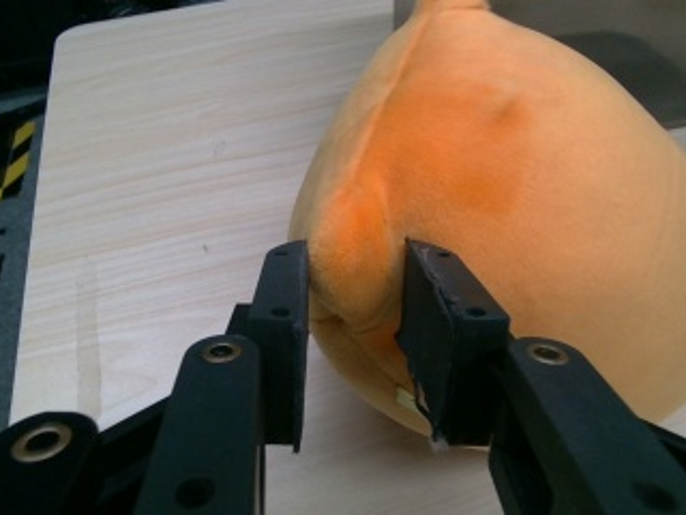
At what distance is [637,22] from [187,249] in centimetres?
24.9

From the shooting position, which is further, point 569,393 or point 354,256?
point 354,256

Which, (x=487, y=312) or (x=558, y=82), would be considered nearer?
(x=487, y=312)

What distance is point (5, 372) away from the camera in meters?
0.875

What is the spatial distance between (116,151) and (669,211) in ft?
0.947

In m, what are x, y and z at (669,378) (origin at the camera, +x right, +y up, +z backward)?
(0.085, -0.032, -0.125)

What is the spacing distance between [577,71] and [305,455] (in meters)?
0.155

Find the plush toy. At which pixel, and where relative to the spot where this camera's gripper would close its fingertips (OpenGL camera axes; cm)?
(530, 202), offset (4.3, 2.1, -0.5)

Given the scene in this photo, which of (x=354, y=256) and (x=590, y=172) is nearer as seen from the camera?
(x=354, y=256)

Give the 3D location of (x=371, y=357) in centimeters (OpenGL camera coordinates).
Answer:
(0.7, -2.5, -11.6)

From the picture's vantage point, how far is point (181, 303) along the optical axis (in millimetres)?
219

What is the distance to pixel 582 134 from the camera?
0.122 metres

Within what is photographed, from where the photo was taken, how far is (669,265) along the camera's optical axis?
0.117 m

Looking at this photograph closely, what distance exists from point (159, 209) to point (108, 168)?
0.054 m

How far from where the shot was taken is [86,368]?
0.198 m

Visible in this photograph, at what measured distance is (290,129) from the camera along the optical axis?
0.303m

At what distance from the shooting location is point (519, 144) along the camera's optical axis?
0.403 feet

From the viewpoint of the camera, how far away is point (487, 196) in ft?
0.341
